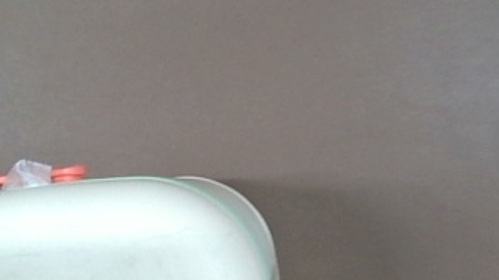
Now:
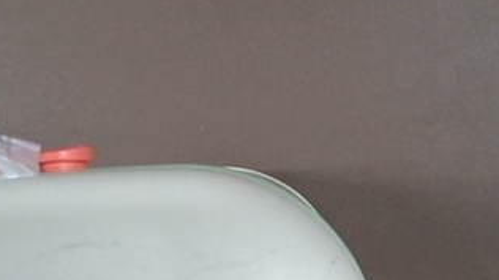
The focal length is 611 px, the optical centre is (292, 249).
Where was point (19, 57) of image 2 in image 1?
[37, 97]
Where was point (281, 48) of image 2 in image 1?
[232, 86]
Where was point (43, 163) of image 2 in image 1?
[53, 177]
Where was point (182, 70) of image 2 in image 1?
[158, 104]
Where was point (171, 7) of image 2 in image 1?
[149, 58]
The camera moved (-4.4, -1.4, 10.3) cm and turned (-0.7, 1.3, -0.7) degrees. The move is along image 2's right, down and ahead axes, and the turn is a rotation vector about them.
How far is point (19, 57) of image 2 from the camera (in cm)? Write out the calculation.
Match in image 1: (37, 97)
Lens distortion: small
Without the rotation = (37, 97) rotated by (0.7, -1.3, 0.7) degrees = (22, 84)
Disparity in y = 84 - 57 = 27 px
Pixels from centre = 84 - 249 = -165 px
Depth = (focal length * move down - pixels from centre * move ahead) / disparity = (611 * (-1.4) - (-165) * 10.3) / 27 = (-855.4 - (-1699.5)) / 27 = 844.1 / 27 = 31.3 cm
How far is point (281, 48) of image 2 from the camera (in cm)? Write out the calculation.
Match in image 1: (232, 86)
Lens distortion: small
Without the rotation = (232, 86) rotated by (0.7, -1.3, 0.7) degrees = (220, 77)
Disparity in x = 220 - 281 = -61 px
Pixels from centre = 220 - 292 = -72 px
Depth = (focal length * move right - pixels from centre * move ahead) / disparity = (611 * (-4.4) - (-72) * 10.3) / (-61) = (-2688.4 - (-741.6)) / (-61) = -1946.8 / (-61) = 31.9 cm
